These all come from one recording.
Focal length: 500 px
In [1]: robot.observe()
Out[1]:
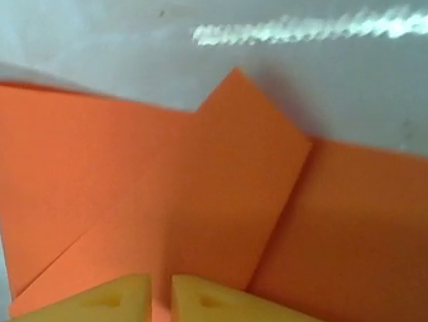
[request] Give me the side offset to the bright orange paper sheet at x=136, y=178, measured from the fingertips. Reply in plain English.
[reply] Roughly 0.005 m left.
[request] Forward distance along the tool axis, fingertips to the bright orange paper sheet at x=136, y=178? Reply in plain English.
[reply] About 0.009 m along the axis.
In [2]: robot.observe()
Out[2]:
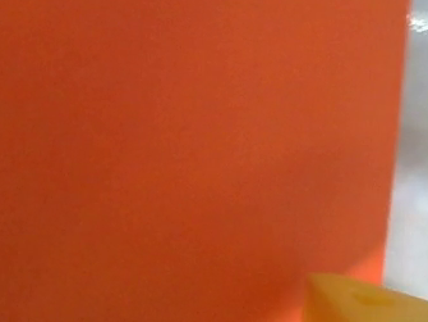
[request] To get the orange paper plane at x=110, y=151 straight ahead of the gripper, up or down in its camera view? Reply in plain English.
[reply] Shift up, then it points at the orange paper plane at x=110, y=151.
